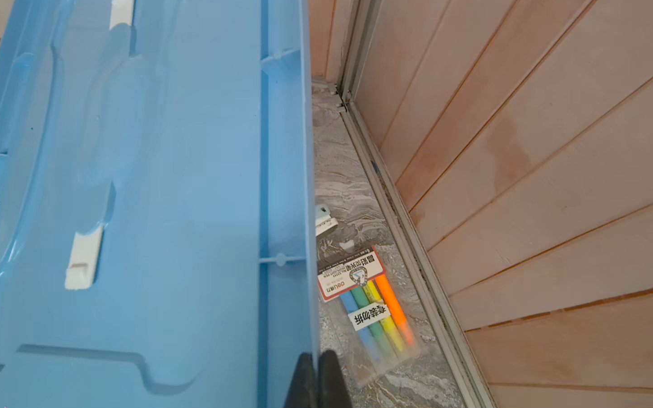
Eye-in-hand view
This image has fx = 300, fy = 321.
Seen from the camera, of the lid at (129, 193) and the surface at (644, 341) the further one is the surface at (644, 341).
Relative to the camera, the surface at (564, 301) sits at a depth of 305 millimetres.
Between the surface at (200, 20) and the surface at (481, 328), the one lying at greater depth is the surface at (481, 328).
Checking the surface at (443, 344) against the surface at (25, 355), the one with less depth is the surface at (25, 355).
From the lens, the surface at (584, 269) is about 281 millimetres away.
A straight line from the surface at (644, 341) to the lid at (129, 193) would be 380 millimetres long.
